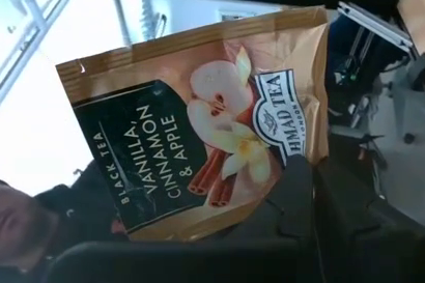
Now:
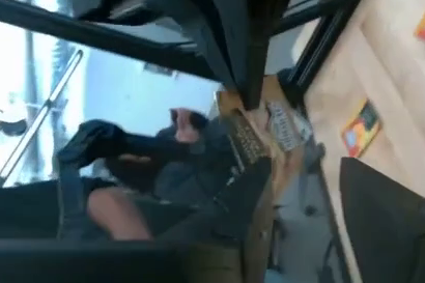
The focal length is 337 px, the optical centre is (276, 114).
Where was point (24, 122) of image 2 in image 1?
hidden
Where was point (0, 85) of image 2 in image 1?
hidden
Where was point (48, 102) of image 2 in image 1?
hidden
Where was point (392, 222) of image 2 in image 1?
on the gripper
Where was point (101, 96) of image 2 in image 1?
hidden
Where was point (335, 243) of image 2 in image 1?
out of view
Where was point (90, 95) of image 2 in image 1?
hidden
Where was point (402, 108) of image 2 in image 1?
out of view
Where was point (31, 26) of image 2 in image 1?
out of view
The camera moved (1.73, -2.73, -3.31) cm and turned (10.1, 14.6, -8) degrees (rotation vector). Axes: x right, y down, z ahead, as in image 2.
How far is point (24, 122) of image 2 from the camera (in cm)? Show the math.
Same point in image 1: hidden, so can't triangulate
Depth ≈ 395.3 cm
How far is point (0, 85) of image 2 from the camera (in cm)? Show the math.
Same point in image 1: hidden, so can't triangulate
Depth ≈ 373.1 cm
